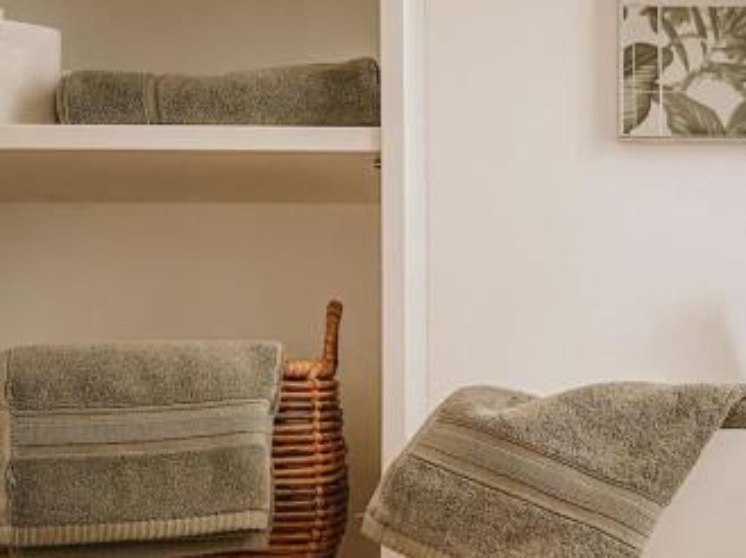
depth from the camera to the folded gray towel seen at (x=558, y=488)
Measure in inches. 55.0 inches.
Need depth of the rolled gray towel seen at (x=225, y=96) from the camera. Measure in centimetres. 153.3 centimetres.
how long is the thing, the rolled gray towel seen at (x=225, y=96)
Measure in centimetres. 27.4 centimetres.
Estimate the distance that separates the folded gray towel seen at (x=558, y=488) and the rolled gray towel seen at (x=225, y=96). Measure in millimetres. 450 millimetres.
